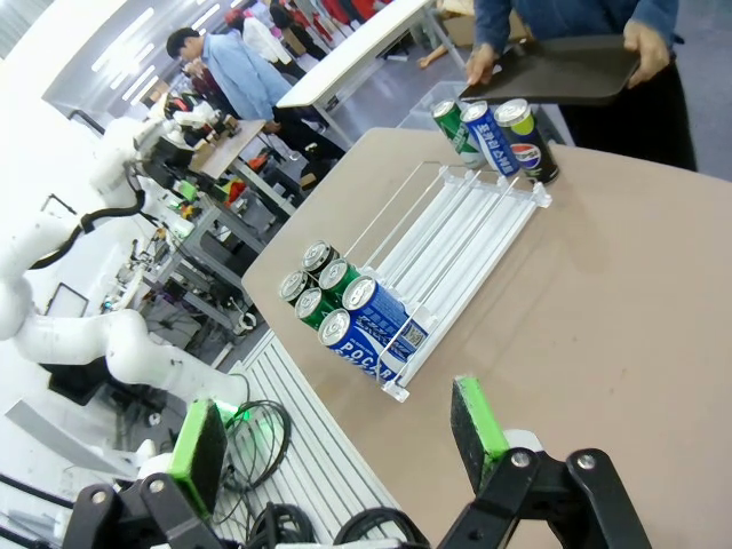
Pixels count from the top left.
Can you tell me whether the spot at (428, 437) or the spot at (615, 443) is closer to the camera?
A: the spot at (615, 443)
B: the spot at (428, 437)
A
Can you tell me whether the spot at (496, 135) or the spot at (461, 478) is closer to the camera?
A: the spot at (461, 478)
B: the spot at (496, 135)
A
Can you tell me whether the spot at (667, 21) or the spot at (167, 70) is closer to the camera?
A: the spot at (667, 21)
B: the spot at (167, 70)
A
